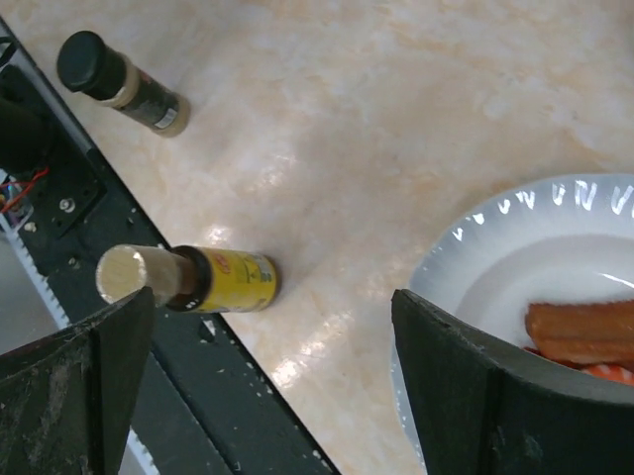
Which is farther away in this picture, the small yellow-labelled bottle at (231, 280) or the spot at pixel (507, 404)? The small yellow-labelled bottle at (231, 280) sits farther back.
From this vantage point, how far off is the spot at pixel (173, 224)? Around 35.4 centimetres.
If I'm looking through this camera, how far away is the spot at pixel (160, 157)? Estimated at 36.6 centimetres.
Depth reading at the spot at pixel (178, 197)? That's 35.7 centimetres.
